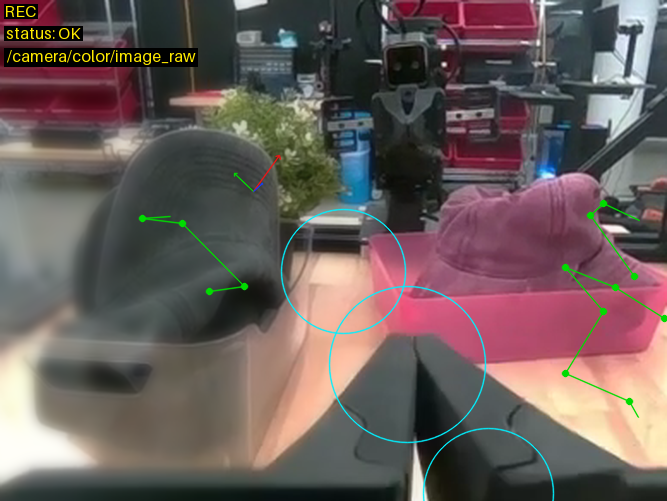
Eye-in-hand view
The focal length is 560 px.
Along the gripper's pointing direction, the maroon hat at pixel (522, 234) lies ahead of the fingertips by three hundred seventy-four millimetres.
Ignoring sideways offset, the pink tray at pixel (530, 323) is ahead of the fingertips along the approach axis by three hundred sixty-three millimetres.
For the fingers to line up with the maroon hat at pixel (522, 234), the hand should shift one hundred twenty-nine millimetres right.
